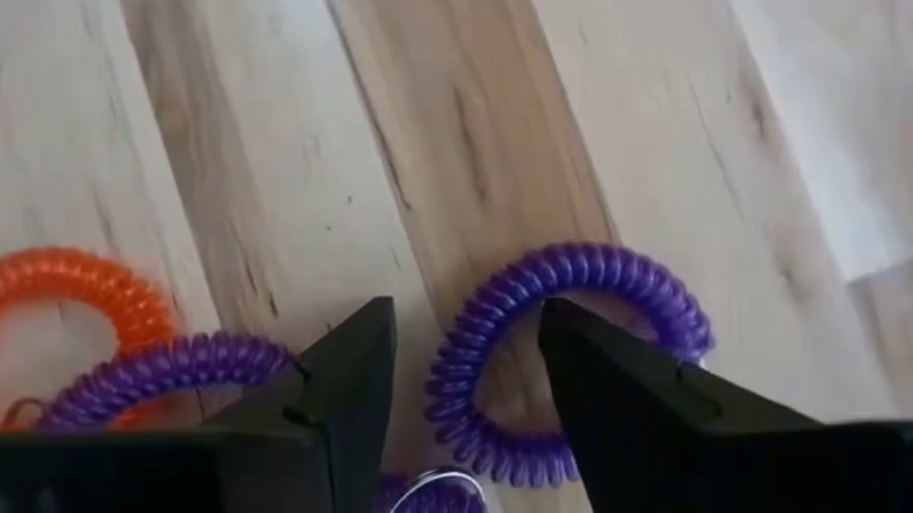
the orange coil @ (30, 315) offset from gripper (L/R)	left: 9 cm
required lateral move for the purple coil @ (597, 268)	right
